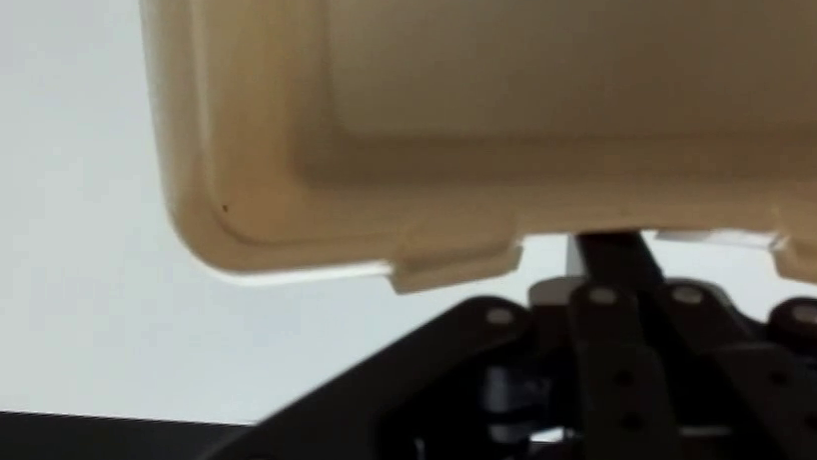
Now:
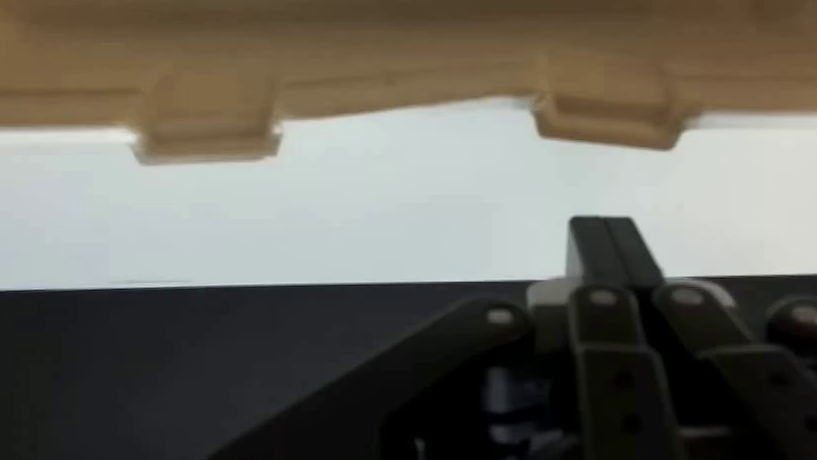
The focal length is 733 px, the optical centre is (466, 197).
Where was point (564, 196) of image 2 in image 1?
hidden
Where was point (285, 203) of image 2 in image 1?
hidden
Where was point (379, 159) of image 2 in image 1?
hidden
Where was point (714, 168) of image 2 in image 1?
hidden
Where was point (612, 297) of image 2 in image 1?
on the gripper
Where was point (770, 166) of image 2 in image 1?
hidden
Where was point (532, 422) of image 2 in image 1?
on the gripper
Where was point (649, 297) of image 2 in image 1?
on the gripper
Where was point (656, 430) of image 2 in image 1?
on the gripper
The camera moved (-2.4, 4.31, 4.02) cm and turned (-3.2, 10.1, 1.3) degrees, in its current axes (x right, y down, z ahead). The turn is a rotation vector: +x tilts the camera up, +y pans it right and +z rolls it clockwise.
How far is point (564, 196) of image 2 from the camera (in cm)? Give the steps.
In image 1: hidden, so can't triangulate
Depth by eye ≈ 20.0 cm
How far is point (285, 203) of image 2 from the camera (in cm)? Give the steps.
In image 1: hidden, so can't triangulate
Depth by eye ≈ 19.8 cm
